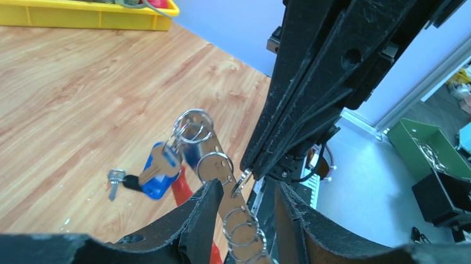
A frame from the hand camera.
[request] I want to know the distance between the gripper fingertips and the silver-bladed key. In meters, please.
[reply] 0.330 m.
